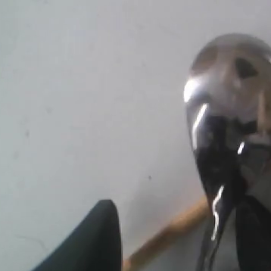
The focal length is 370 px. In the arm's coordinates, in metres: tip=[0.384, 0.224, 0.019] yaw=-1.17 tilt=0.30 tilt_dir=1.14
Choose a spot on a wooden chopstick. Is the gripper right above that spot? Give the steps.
Wooden chopstick: at (170, 235)
Going straight down, the gripper lands at: (173, 235)
Error right in the picture ~ 0.000 m
Error up in the picture ~ 0.000 m
Picture right, in the arm's axes = (cos(yaw), sin(yaw)) = (cos(-1.17), sin(-1.17)) = (0.390, -0.921)
Picture up, in the arm's axes = (-sin(yaw), cos(yaw)) = (0.921, 0.390)
Move = error right * picture right + error up * picture up = 0.000 * (0.390, -0.921) + 0.000 * (0.921, 0.390) = (0.000, 0.000) m
New position = tip + move = (0.384, 0.224) + (0.000, 0.000) = (0.384, 0.224) m
Length of the move = sqrt(0.000**2 + 0.000**2) = 0.000 m
Lined up (within 0.02 m)? 0.000 < 0.02, so yes
